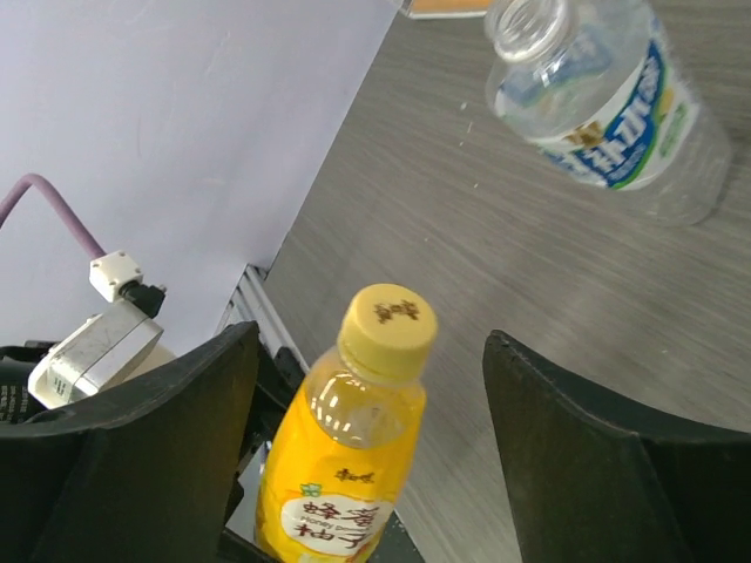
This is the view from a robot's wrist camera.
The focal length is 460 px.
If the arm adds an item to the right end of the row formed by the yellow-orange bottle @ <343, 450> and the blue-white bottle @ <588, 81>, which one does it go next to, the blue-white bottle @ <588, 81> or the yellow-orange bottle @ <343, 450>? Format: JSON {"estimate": "the blue-white bottle"}
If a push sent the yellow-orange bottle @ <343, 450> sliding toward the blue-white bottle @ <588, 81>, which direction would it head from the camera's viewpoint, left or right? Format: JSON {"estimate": "right"}
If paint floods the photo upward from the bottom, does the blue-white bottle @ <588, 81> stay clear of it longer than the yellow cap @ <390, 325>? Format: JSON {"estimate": "yes"}
